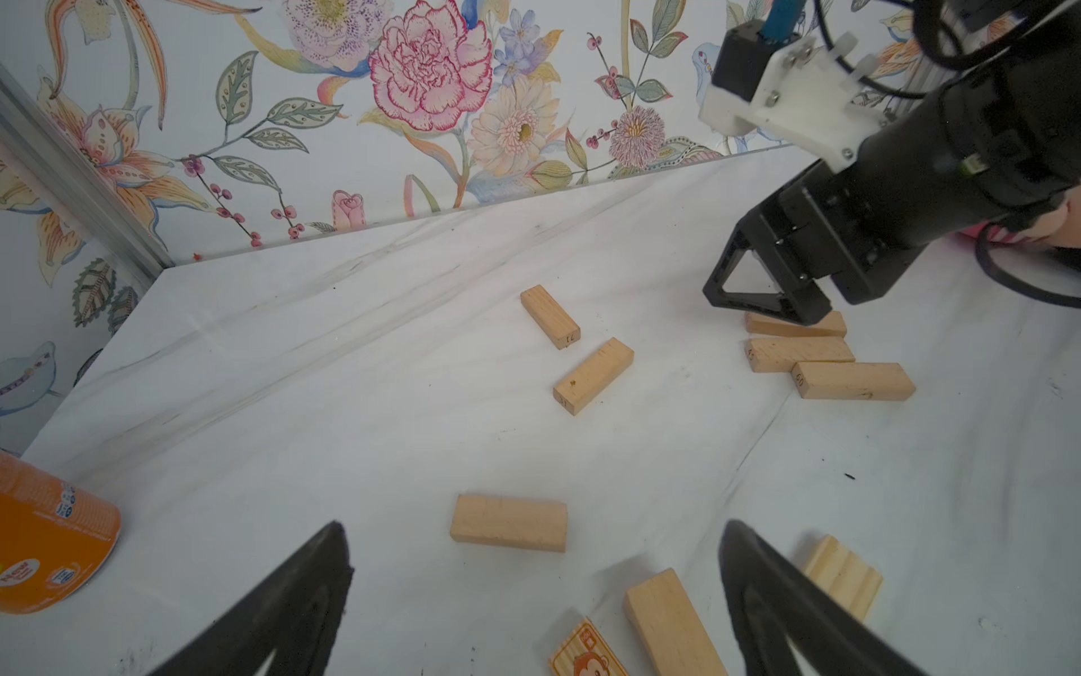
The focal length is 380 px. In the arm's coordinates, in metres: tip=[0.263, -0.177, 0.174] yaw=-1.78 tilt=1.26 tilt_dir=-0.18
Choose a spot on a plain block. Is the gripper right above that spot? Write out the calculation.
Plain block: at (501, 522)
Going straight down, the gripper lands at: (555, 650)
Gap right in the picture ≈ -0.033 m
Gap up in the picture ≈ 0.062 m
Picture right, in the arm's axes = (cos(yaw), sin(yaw)) = (cos(-1.78), sin(-1.78)) = (-0.208, -0.978)
Picture up, in the arm's axes = (-sin(yaw), cos(yaw)) = (0.978, -0.208)
Move = gap right × picture right + gap up × picture up = -0.033 × (-0.208, -0.978) + 0.062 × (0.978, -0.208) = (0.067, 0.019) m
Goal = tip + move = (0.263, -0.177) + (0.067, 0.019) = (0.330, -0.158) m
Length of the move = √(0.067² + 0.019²) = 0.070 m
Lined up (within 0.02 m)? 0.070 ≥ 0.02, so no
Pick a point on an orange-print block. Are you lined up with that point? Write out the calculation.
Orange-print block: at (591, 646)
Going straight down, the gripper lands at: (555, 650)
Gap right in the picture ≈ 0.019 m
Gap up in the picture ≈ 0.001 m
Picture right, in the arm's axes = (cos(yaw), sin(yaw)) = (cos(-1.78), sin(-1.78)) = (-0.208, -0.978)
Picture up, in the arm's axes = (-sin(yaw), cos(yaw)) = (0.978, -0.208)
Move = gap right × picture right + gap up × picture up = 0.019 × (-0.208, -0.978) + 0.001 × (0.978, -0.208) = (-0.003, -0.019) m
Goal = tip + move = (0.263, -0.177) + (-0.003, -0.019) = (0.260, -0.196) m
Length of the move = √((-0.003)² + (-0.019)²) = 0.019 m
Lined up (within 0.02 m)? 0.019 < 0.02, so yes
